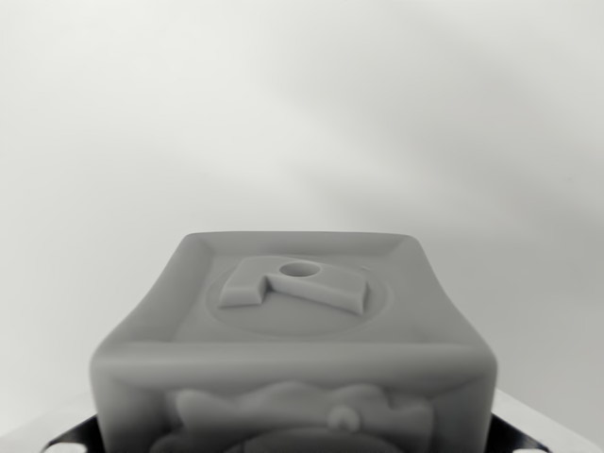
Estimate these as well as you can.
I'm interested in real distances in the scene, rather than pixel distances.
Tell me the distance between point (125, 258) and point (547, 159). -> About 19.8 cm.
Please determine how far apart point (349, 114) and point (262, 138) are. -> Straight line: 3.9 cm.
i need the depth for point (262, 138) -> Its depth is about 21.0 cm.
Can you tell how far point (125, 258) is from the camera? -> Looks like 22.6 cm.
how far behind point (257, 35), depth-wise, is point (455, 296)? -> Roughly 3.4 cm.
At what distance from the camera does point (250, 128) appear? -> It's 20.9 cm away.
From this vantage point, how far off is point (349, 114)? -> 20.7 cm, roughly.
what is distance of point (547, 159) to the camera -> Maybe 21.3 cm.
